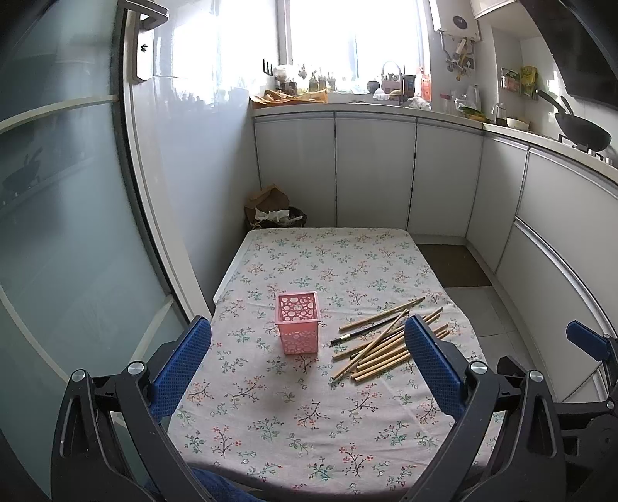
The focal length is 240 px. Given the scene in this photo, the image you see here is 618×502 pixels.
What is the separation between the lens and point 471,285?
39.07 inches

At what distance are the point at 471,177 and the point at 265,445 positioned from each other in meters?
1.404

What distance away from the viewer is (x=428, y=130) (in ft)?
3.115

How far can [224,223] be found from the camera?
33.65 inches

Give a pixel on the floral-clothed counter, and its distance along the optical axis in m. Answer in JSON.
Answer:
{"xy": [309, 425], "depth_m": 0.308}

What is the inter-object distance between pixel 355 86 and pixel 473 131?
2.900 feet

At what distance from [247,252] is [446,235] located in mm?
1132

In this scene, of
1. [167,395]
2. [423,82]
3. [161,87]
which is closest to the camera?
[167,395]

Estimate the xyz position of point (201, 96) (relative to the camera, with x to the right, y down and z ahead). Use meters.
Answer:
(-0.338, -0.491, 0.571)

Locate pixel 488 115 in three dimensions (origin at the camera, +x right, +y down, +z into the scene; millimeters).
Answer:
(1173, -899, 1025)

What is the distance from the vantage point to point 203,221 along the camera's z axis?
0.699 m

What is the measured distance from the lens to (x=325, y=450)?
0.876 feet

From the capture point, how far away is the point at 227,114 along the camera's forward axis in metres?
0.768

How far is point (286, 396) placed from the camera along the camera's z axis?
0.356 metres

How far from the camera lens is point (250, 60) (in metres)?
0.867

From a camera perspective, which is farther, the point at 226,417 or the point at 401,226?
the point at 401,226

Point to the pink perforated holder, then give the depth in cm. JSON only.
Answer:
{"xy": [297, 328], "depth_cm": 39.4}

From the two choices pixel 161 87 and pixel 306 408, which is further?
pixel 161 87

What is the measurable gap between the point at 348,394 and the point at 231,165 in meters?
0.874
